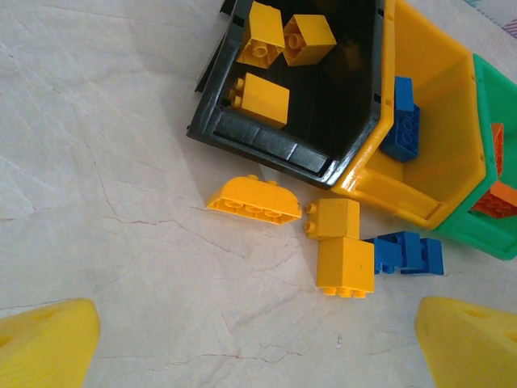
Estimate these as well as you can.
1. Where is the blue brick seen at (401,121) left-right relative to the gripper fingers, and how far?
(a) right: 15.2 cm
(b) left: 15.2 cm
a
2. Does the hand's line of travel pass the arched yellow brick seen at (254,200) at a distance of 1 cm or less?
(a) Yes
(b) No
b
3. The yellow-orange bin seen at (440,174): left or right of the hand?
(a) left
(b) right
b
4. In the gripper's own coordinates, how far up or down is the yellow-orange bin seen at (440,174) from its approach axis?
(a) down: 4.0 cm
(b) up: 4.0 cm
a
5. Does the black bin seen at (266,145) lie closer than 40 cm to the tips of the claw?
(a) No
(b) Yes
b
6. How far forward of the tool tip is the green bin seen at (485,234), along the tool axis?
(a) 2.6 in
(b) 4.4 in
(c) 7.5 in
c
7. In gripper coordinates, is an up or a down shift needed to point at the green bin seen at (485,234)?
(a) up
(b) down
b
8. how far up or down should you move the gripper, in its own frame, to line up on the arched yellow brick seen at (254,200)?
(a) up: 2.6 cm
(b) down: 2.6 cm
b
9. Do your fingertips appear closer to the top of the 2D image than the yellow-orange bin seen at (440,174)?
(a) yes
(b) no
b
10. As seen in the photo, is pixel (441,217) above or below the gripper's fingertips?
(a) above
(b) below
a
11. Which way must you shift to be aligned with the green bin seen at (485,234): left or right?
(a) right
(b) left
a
